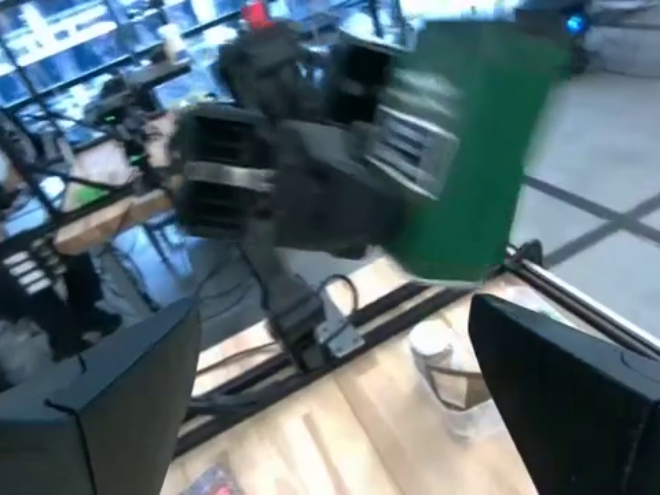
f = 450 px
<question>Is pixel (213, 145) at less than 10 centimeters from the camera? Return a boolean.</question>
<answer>False</answer>
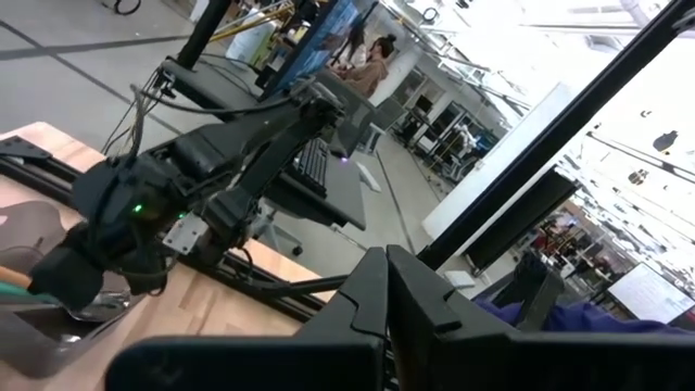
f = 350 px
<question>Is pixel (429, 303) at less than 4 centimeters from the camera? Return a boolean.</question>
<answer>False</answer>
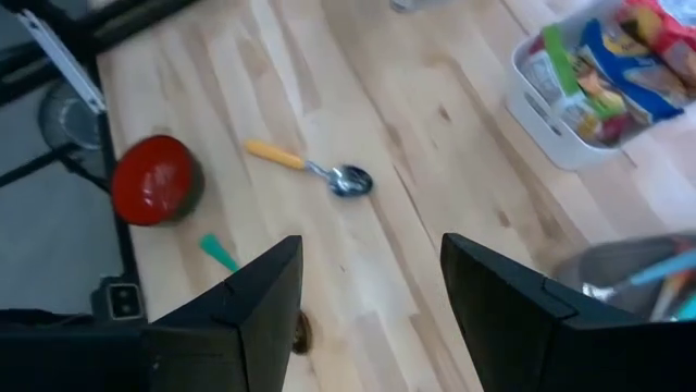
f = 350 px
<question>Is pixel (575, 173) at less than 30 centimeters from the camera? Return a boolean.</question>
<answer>False</answer>
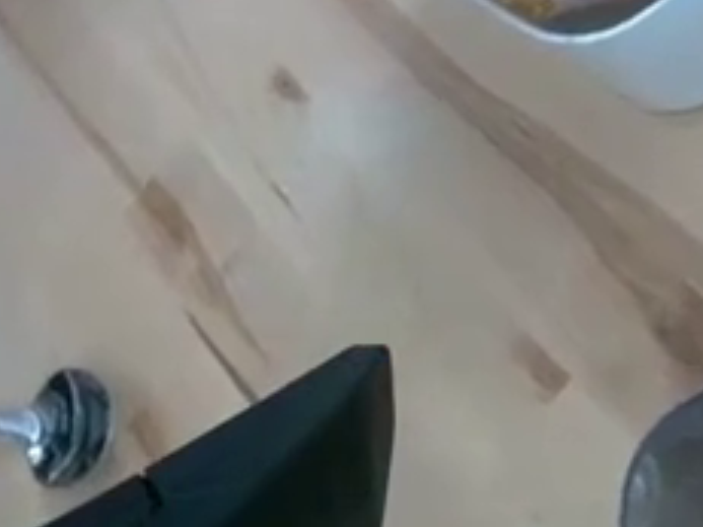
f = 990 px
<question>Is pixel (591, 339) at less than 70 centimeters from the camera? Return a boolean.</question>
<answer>True</answer>
